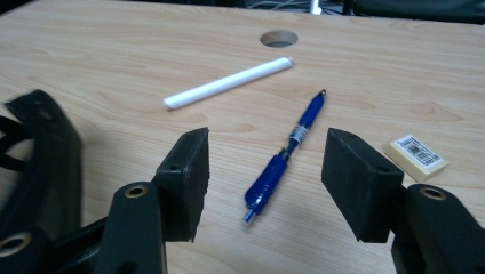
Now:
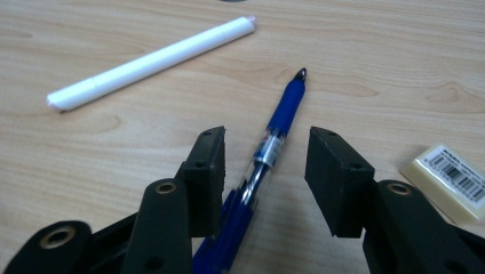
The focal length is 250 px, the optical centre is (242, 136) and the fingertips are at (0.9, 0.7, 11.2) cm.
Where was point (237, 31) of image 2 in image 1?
[280, 66]
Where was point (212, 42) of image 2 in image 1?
[263, 73]
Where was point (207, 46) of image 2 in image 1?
[259, 75]
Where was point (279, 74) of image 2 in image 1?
[307, 94]
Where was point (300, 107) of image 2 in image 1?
[319, 113]
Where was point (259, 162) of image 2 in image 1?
[292, 139]
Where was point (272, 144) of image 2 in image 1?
[301, 130]
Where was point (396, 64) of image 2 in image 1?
[391, 89]
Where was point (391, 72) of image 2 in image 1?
[387, 94]
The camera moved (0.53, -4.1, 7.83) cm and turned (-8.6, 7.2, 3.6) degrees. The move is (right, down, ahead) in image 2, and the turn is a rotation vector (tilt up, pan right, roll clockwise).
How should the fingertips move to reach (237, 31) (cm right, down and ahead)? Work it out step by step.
Match in image 1: (280, 66)
Lens distortion: small
Corrected for the turn = (280, 66) rotated by (8.6, -7.2, -3.6) degrees = (244, 23)
Parallax in y = 23 - 31 = -8 px, too small to triangulate
Estimated depth ≈ 17.9 cm
Right of the camera = (x - centre x) × depth / focal length = (237 - 242) × 17.9 / 250 = -0.4 cm
Down from the camera = (y - centre y) × depth / focal length = (31 - 136) × 17.9 / 250 = -7.5 cm
From the fingertips = (right, down, depth) - fingertips = (-0.4, -7.5, 17.9) - (0.9, 0.7, 11.2) = (-1.3, -8.2, 6.7) cm
If I closed now, would that point be between the fingertips? no
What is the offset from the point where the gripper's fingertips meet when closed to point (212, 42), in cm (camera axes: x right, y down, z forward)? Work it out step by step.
Match in image 1: (263, 73)
Lens distortion: small
Corrected for the turn = (263, 73) rotated by (8.6, -7.2, -3.6) degrees = (226, 31)
Parallax in x = 226 - 212 = 14 px
Pixels from centre = 226 - 242 = -16 px
Depth = (focal length × move right - pixels from centre × move ahead) / parallax = (250 × 0.53 - (-16) × 7.83) / 14 = (132.5 - (-125.28)) / 14 = 257.78 / 14 = 18.4 cm
Right of the camera = (x - centre x) × depth / focal length = (212 - 242) × 18.4 / 250 = -2.2 cm
Down from the camera = (y - centre y) × depth / focal length = (42 - 136) × 18.4 / 250 = -6.9 cm
From the fingertips = (right, down, depth) - fingertips = (-2.2, -6.9, 18.4) - (0.9, 0.7, 11.2) = (-3.1, -7.6, 7.2) cm
If I closed now, would that point be between the fingertips? no
